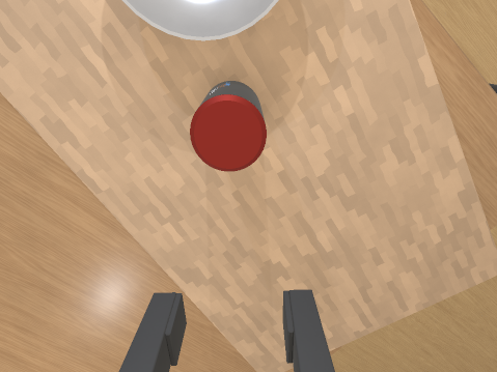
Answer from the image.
Q1. Give the horizontal offset in the image from the fingertips to point (424, 19). Use cm. A rough figure will do.
A1. Seen from the wrist camera, point (424, 19) is offset from the fingertips by 19 cm right.

Q2. teleop check: sideways distance from claw to point (58, 32)? Use cm. A rough figure will do.
A2. Taken left-right from the claw, point (58, 32) is located 19 cm left.

Q3. Shift the hand to face the can at (228, 127): how much over and up or down? Use cm. A rough figure will do.
A3. For a straight-on approach to the can at (228, 127), shift the end effector 1 cm left and 2 cm up.

Q4. gripper pushed 20 cm where it points... still short of point (58, 32)? Reply YES or NO.
A4. YES

Q5. Fingertips to point (243, 51), what's the distance? Use cm. A rough figure will do.
A5. From the fingertips, the distance to point (243, 51) comes to 33 cm.

Q6. how much further does the gripper need to advance to be level with the can at (228, 127)
Use cm. A rough figure will do.
A6. The approach-axis offset between the TCP and the can at (228, 127) is 20 cm.

Q7. Report the distance point (424, 19) lies ahead of the fingertips along the gripper's heading. Use cm. A rough figure will do.
A7. The fingertips would draw level with point (424, 19) after a forward move of 33 cm.

